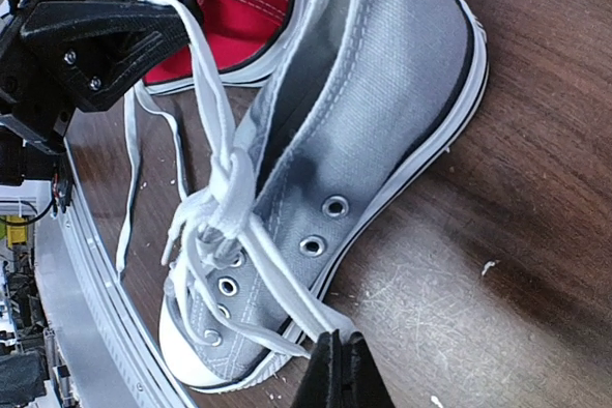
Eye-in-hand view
is it lined up with the red sneaker at [252, 0] within 0.043 metres or not
Reply YES or NO. -> NO
sideways and vertical correction to aim the gripper at the grey shoe at [378, 85]? Answer in metres. -> The sideways and vertical offset from the gripper's axis to the grey shoe at [378, 85] is 0.010 metres to the right and 0.067 metres up.
Would the hand remain short of the red sneaker at [252, 0] following a 0.11 metres forward move along its axis? Reply YES or NO. -> NO
How far forward, along the gripper's axis, is the grey shoe at [378, 85] from the tips of the jaws? Answer in metres. -> Projected onto the approach axis, the distance from the fingertips to the grey shoe at [378, 85] comes to 0.033 metres.
